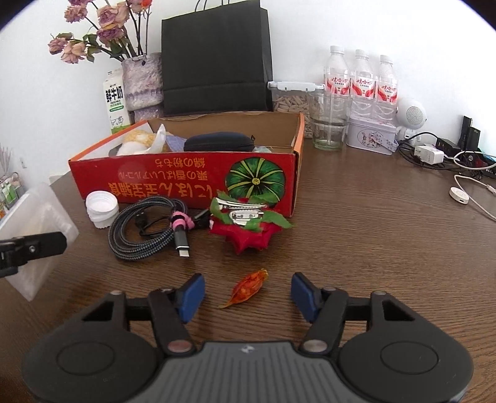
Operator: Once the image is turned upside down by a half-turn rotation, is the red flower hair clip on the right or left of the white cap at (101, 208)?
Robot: Left
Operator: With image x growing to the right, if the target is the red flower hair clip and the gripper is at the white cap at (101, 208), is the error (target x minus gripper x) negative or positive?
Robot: Positive
